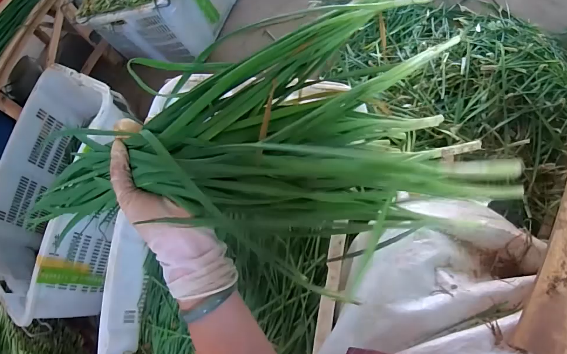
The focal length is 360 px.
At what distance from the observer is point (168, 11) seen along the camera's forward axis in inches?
36.51

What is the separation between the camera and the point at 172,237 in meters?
0.289

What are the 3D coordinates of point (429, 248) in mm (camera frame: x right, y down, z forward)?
(182, 92, 421)

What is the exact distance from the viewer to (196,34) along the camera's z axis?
3.606 feet

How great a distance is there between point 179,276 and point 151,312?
1.639 ft

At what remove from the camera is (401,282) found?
406 mm

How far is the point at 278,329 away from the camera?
0.629 metres

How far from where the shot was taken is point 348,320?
434 millimetres

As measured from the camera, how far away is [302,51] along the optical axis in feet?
0.876

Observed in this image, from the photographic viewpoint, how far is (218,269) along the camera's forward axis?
0.984ft

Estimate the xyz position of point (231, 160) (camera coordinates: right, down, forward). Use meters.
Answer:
(-0.039, -0.012, 0.264)

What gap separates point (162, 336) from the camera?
0.668 m

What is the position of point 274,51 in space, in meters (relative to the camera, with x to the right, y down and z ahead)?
(-0.010, -0.091, 0.256)
